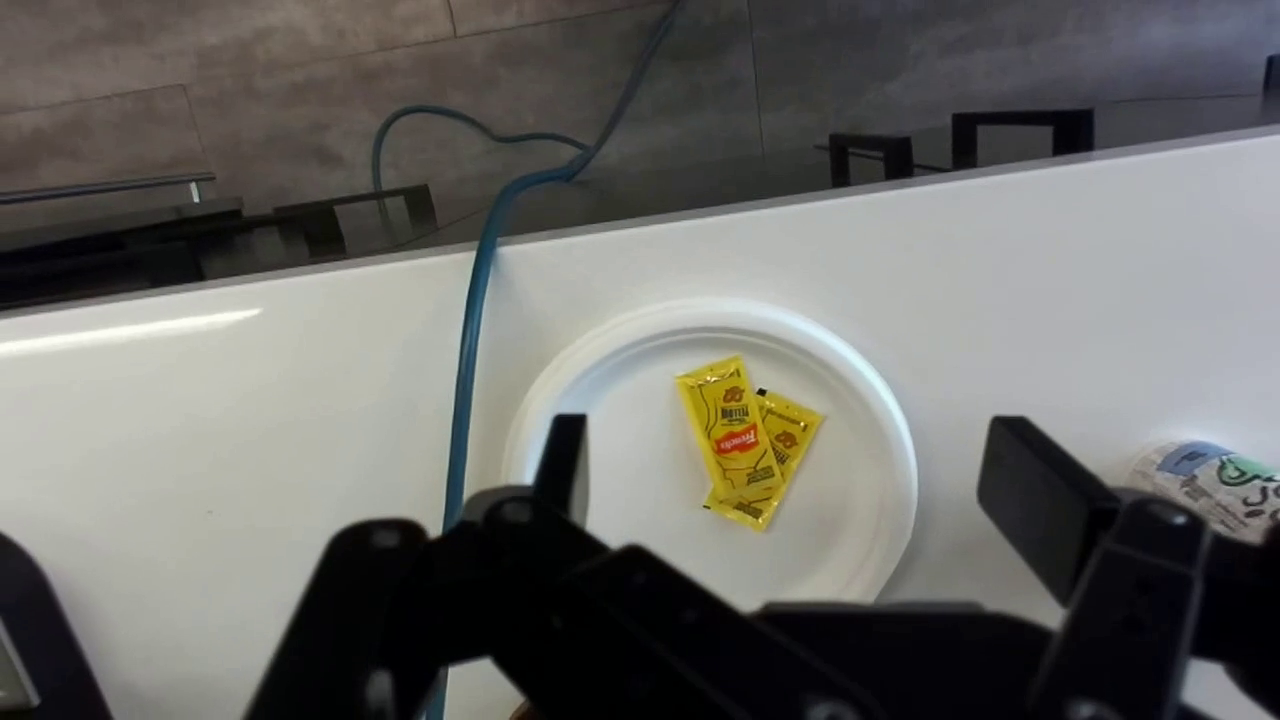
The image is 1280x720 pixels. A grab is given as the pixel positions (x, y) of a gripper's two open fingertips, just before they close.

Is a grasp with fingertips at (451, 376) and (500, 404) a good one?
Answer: Yes

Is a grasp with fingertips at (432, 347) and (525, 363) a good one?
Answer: Yes

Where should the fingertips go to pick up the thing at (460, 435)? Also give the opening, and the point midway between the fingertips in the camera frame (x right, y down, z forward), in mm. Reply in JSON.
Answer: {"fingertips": [[450, 355], [506, 362]], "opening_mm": 30, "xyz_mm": [-88, -2, 389]}

